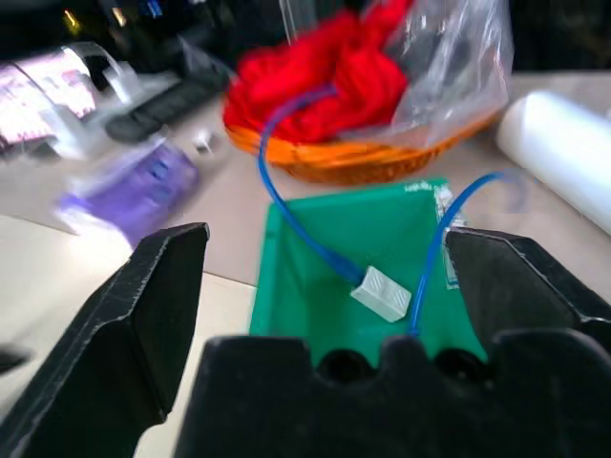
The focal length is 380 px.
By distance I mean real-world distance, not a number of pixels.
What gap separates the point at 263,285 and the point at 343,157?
0.153 metres

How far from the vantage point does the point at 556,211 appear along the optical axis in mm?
290

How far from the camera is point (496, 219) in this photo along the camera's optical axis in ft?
0.955

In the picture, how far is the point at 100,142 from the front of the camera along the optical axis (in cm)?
60.2

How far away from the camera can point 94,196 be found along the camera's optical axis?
35.9 cm

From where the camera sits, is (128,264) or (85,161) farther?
(85,161)

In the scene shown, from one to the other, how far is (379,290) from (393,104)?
174 mm

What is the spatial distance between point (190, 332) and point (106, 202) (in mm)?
331

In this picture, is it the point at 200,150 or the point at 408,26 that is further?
the point at 200,150

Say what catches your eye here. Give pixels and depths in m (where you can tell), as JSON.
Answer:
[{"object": "white coupler", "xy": [381, 293], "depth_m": 0.234}, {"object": "blue cable", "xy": [285, 215]}]

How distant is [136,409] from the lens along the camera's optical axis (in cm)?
6.3

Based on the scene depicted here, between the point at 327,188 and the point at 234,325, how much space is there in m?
0.179

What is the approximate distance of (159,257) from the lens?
2.75 inches

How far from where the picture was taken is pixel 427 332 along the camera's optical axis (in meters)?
0.219

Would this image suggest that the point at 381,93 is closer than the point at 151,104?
Yes

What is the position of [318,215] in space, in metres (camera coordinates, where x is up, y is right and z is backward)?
(0.009, 0.011, -0.251)

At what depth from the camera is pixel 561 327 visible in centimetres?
6.1

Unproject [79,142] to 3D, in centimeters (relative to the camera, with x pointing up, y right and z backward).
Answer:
(13.7, -35.2, -59.1)
